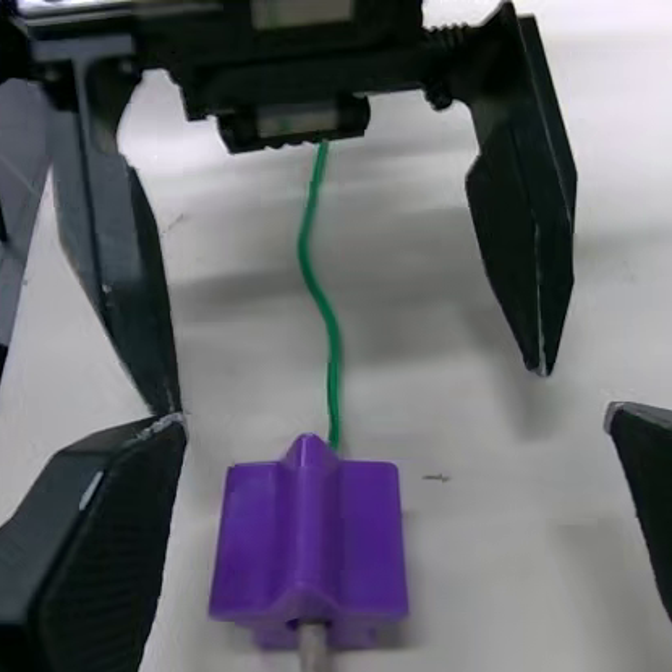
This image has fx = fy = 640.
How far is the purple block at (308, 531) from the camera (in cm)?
11.1
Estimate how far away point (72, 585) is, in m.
0.061
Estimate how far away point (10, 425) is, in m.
0.155
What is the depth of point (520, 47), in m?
0.130
